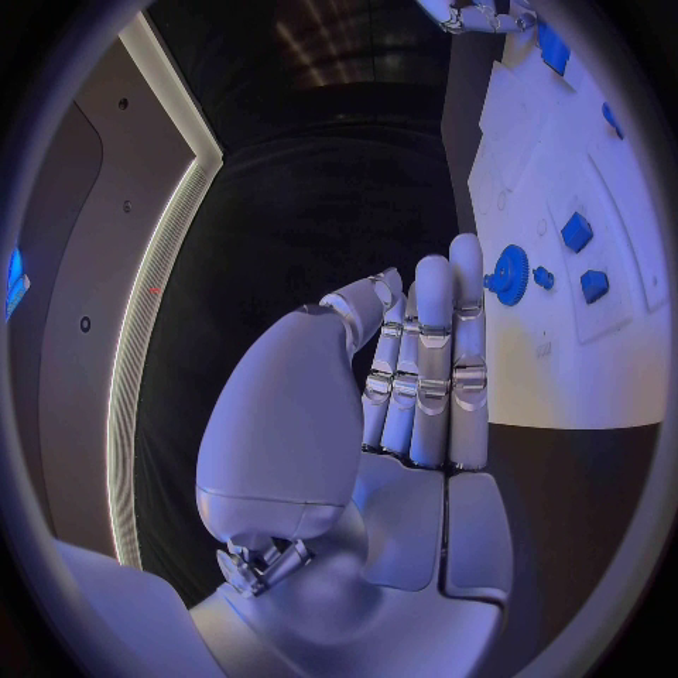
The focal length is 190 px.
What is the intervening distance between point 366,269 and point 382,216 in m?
0.196

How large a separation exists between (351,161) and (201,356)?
960 mm

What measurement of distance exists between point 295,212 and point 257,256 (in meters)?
0.210

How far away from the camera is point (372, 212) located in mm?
642

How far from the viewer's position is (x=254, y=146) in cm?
101.2

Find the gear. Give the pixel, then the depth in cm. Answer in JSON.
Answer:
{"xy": [509, 273], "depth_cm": 16.5}

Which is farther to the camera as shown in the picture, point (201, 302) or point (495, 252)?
point (201, 302)

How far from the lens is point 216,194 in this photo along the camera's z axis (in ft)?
3.271

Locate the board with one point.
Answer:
[565,355]

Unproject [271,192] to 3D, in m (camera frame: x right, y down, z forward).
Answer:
(-0.336, -0.568, 0.786)

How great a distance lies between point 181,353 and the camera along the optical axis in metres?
0.751

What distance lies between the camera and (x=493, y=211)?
21.4 centimetres

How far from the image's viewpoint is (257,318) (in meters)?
0.641

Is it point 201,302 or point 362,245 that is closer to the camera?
point 362,245

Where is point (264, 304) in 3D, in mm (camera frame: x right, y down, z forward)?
(-272, -102, 645)

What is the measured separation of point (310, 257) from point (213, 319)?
0.473m

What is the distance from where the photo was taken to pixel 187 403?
683 mm

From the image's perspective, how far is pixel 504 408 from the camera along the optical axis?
183 mm

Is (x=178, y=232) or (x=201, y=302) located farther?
(x=178, y=232)
